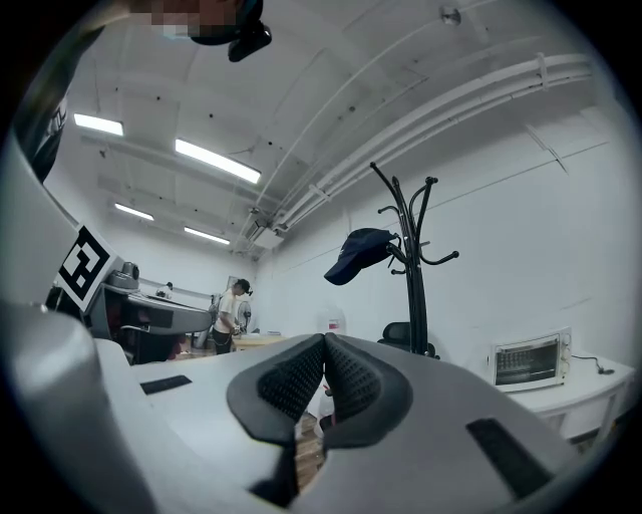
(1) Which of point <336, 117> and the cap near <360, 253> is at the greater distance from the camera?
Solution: Point <336, 117>
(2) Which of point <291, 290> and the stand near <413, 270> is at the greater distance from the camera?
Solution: Point <291, 290>
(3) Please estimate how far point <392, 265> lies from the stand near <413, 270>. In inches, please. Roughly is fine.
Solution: 44 in
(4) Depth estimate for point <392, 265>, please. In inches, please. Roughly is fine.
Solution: 58 in
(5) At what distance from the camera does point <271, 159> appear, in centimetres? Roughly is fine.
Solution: 240 cm
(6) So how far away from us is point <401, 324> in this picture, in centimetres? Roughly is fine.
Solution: 113 cm
